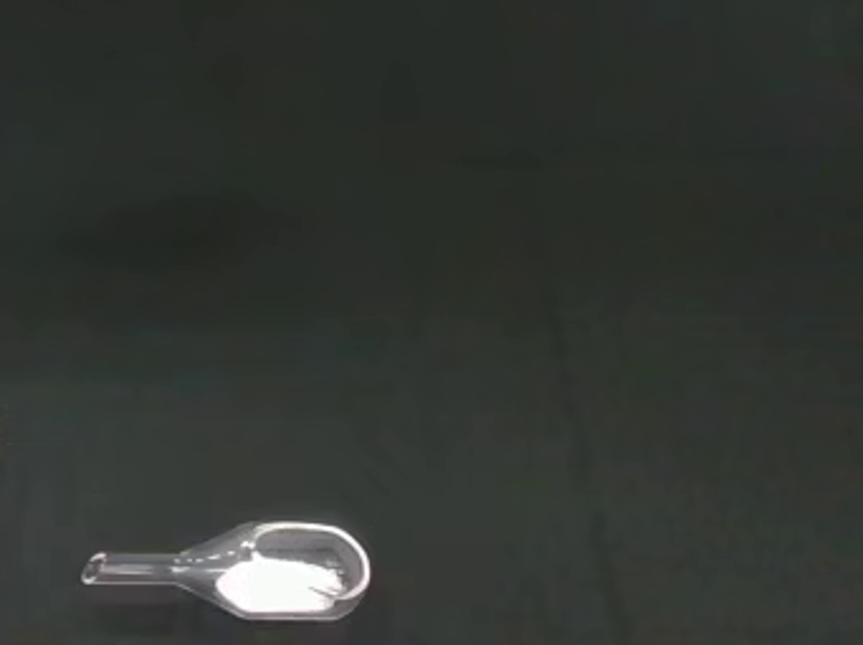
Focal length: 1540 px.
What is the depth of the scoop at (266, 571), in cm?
58.0
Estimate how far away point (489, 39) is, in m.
0.867
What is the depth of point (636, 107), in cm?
82.4
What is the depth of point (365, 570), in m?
0.579
